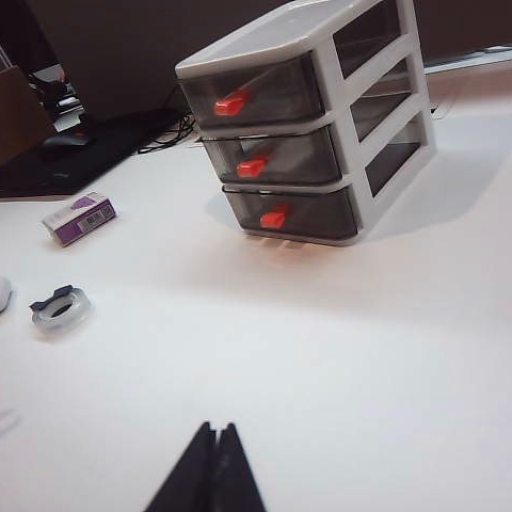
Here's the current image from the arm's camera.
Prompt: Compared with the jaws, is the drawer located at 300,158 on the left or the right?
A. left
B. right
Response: B

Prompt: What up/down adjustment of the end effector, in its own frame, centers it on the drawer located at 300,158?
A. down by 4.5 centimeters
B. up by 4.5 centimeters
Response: A

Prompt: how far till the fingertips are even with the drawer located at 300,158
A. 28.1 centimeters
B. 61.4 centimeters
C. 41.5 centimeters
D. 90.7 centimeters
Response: A

